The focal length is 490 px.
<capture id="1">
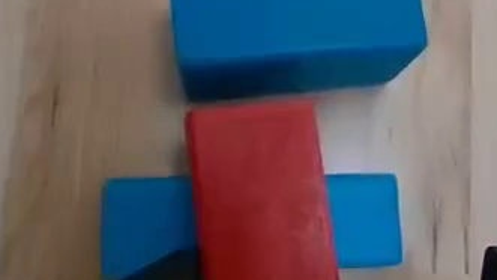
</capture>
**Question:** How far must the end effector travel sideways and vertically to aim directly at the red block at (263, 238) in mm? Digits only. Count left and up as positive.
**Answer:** 17, 8

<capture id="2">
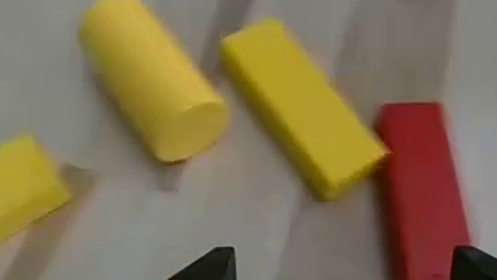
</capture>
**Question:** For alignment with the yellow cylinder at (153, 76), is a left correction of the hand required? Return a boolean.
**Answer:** True

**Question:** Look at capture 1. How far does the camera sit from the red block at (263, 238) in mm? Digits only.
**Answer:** 106

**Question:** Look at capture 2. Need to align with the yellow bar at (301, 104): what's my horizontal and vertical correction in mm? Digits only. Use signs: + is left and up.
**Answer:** 9, 21

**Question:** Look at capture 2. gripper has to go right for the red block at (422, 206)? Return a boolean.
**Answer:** True

